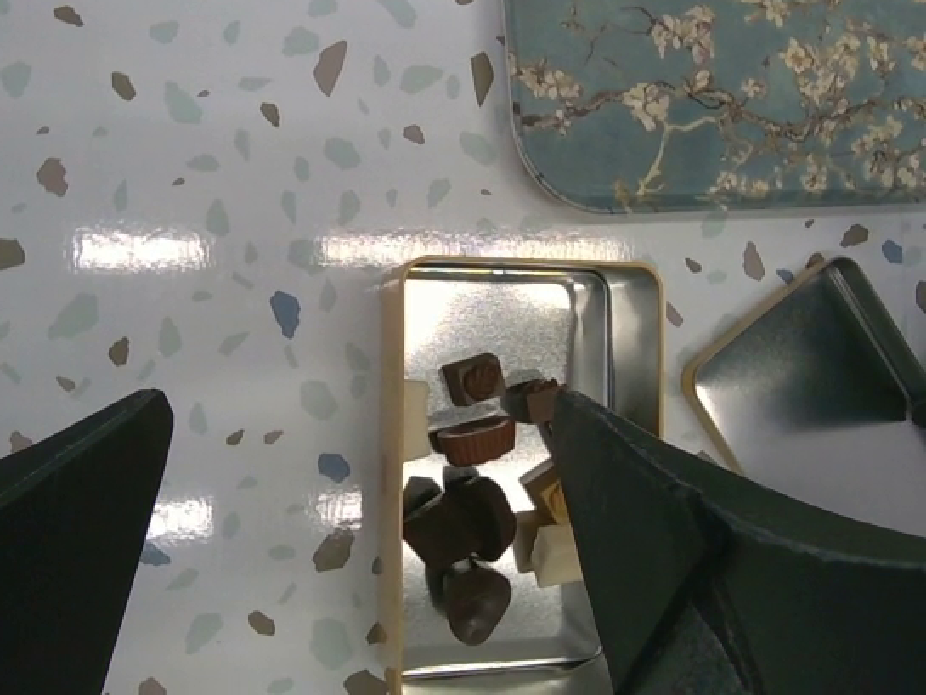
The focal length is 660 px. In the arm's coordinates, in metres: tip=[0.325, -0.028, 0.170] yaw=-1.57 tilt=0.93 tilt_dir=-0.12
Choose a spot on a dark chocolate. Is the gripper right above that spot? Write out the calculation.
Dark chocolate: at (476, 592)
Going straight down, the gripper lands at: (317, 371)
Gap right in the image: about 0.068 m
Gap up in the image: about -0.095 m
Image right, in the arm's axes = (cos(yaw), sin(yaw)) = (cos(-1.57), sin(-1.57)) = (0.001, -1.000)
Image up, in the arm's axes = (-sin(yaw), cos(yaw)) = (1.000, 0.001)
Move = gap right * image right + gap up * image up = 0.068 * (0.001, -1.000) + (-0.095) * (1.000, 0.001) = (-0.095, -0.068) m
Goal = tip + move = (0.325, -0.028) + (-0.095, -0.068) = (0.230, -0.096) m
Distance to move = sqrt((-0.095)^2 + (-0.068)^2) = 0.117 m
Lined up (within 0.02 m)? 0.117 >= 0.02, so no
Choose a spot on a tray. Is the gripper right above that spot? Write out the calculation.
Tray: at (717, 39)
Going straight down, the gripper lands at: (317, 371)
Gap right in the image: about 0.204 m
Gap up in the image: about 0.170 m
Image right, in the arm's axes = (cos(yaw), sin(yaw)) = (cos(-1.57), sin(-1.57)) = (0.001, -1.000)
Image up, in the arm's axes = (-sin(yaw), cos(yaw)) = (1.000, 0.001)
Move = gap right * image right + gap up * image up = 0.204 * (0.001, -1.000) + 0.170 * (1.000, 0.001) = (0.170, -0.204) m
Goal = tip + move = (0.325, -0.028) + (0.170, -0.204) = (0.495, -0.232) m
Distance to move = sqrt(0.170^2 + (-0.204)^2) = 0.266 m
Lined up (within 0.02 m)? 0.266 >= 0.02, so no
